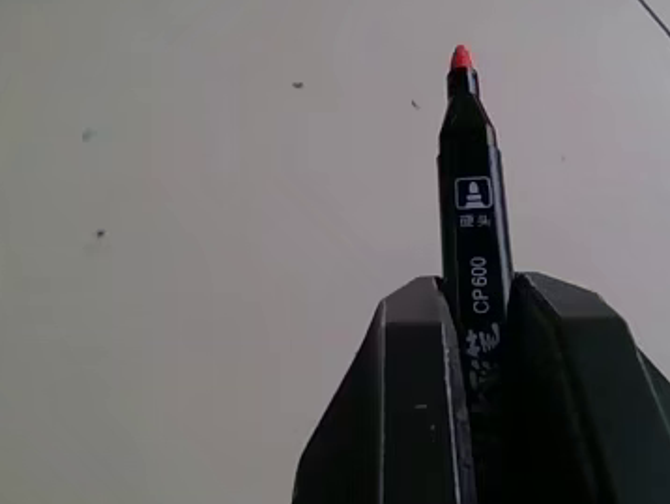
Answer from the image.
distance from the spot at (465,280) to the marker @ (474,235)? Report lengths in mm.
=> Roughly 7 mm
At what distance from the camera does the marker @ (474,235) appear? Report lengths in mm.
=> Roughly 94 mm
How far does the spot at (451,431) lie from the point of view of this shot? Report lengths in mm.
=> Roughly 63 mm
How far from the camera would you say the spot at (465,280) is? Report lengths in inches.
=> Roughly 3.6 in
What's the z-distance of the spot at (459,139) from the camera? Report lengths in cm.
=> Roughly 10.3 cm
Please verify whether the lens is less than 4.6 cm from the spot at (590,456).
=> No
